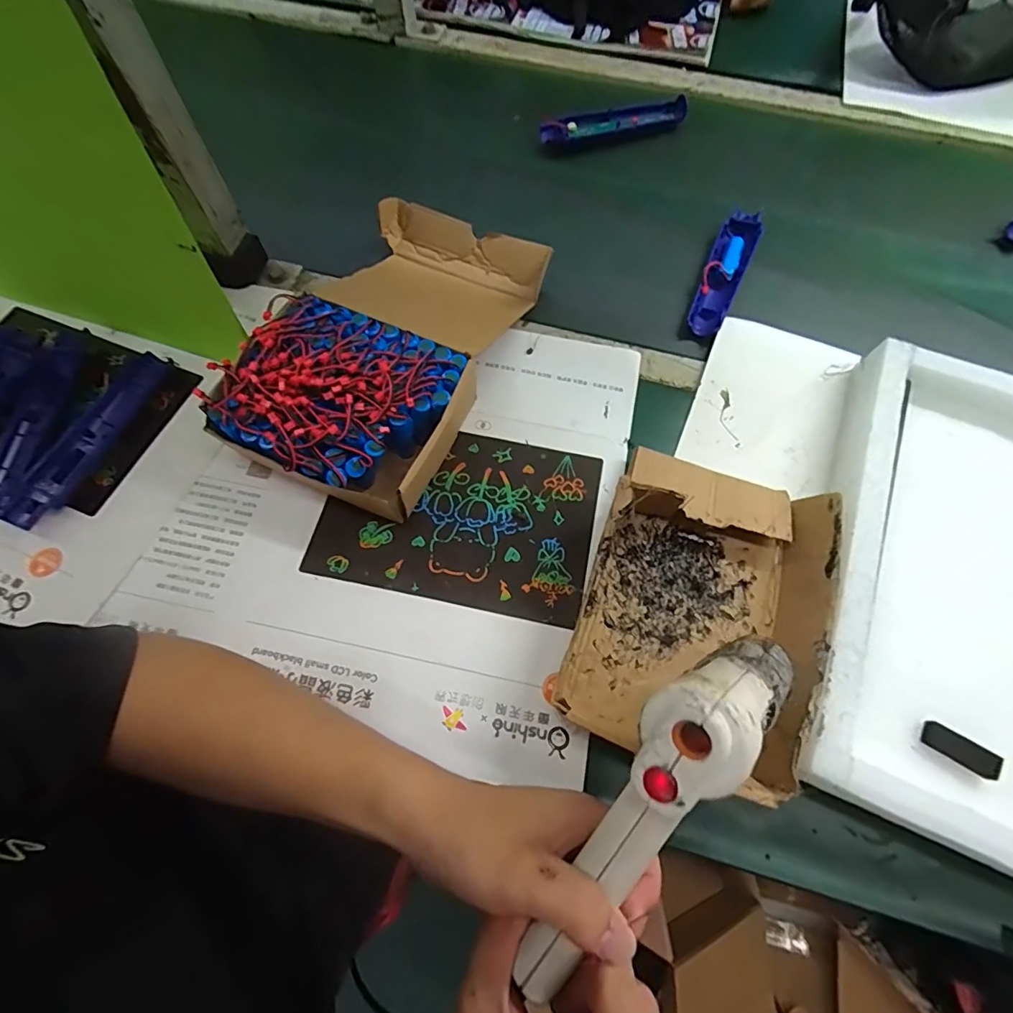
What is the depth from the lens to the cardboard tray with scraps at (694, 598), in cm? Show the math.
Edges: (837, 494), (760, 805)
Physical span across the view ≈ 22.2 cm
Span in the image = √((837 − 760)² + (805 − 494)²) = 320 px
Focal length ≈ 490 px
Distance = focal length × physical span / span in the image = 490 × 22.2 / 320 = 34.0 cm
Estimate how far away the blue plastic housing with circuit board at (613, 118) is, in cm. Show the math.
Edges: (539, 139), (687, 110)
Physical span across the view ≈ 17.4 cm
Span in the image = √((687 − 539)² + (139 − 110)²) = 151 px
Distance = focal length × physical span / span in the image = 490 × 17.4 / 151 = 56.5 cm
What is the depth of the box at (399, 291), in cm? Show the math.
Edges: (468, 224), (312, 488)
Physical span across the view ≈ 26.4 cm
Span in the image = √((468 − 312)² + (488 − 224)²) = 307 px
Distance = focal length × physical span / span in the image = 490 × 26.4 / 307 = 42.1 cm
